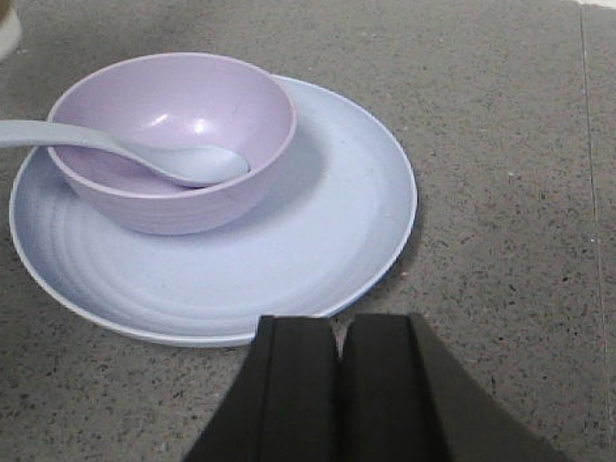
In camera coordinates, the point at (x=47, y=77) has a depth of 47.7 centimeters.
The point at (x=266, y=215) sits 37.5 centimeters from the camera.
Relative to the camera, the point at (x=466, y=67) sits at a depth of 51.3 centimeters.
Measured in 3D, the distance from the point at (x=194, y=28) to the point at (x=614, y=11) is 39.2 centimeters.
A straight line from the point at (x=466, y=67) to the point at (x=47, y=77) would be 31.9 centimeters long.
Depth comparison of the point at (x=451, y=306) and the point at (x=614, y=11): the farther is the point at (x=614, y=11).
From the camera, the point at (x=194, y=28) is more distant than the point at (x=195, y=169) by 15.1 centimeters.
